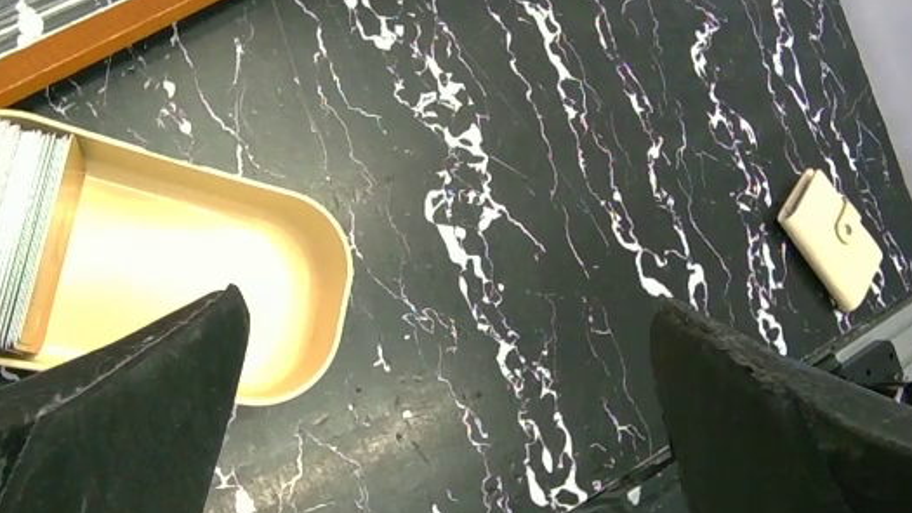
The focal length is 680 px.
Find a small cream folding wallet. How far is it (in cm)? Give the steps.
Pixel: (822, 223)
Edge pixels: (795, 185), (870, 288)
Size in the image = √((870 − 795)² + (288 − 185)²) = 127 px
Real size ≈ 11.5 cm
Distance from the camera = focal length × real size / size in the image = 680 × 11.5 / 127 = 61.6 cm
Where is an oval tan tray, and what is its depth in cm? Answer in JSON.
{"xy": [165, 232], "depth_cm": 33.5}
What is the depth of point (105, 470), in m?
0.090
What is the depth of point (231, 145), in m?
0.365
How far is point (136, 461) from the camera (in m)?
0.099
